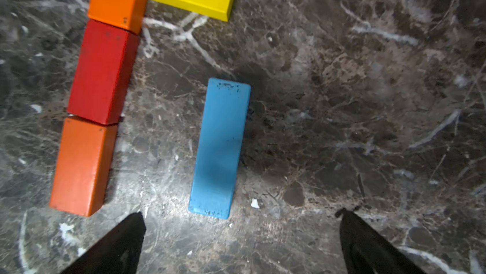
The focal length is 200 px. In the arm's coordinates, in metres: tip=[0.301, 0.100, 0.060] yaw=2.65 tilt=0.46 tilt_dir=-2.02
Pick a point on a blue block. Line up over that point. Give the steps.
Blue block: at (219, 147)
Going straight down, the gripper lands at: (240, 183)
Gap right in the image ≈ -0.013 m
Gap up in the image ≈ 0.027 m
Image right, in the arm's axes = (cos(yaw), sin(yaw)) = (cos(2.65), sin(2.65)) = (-0.882, 0.472)
Image up, in the arm's axes = (-sin(yaw), cos(yaw)) = (-0.472, -0.882)
Move = gap right · image right + gap up · image up = -0.013 · (-0.882, 0.472) + 0.027 · (-0.472, -0.882) = (-0.001, -0.030) m
Goal = tip + move = (0.301, 0.100) + (-0.001, -0.030) = (0.300, 0.070) m
Length of the move = √((-0.001)² + (-0.030)²) = 0.030 m
Lined up before the move (within 0.02 m)? 0.030 ≥ 0.02, so no
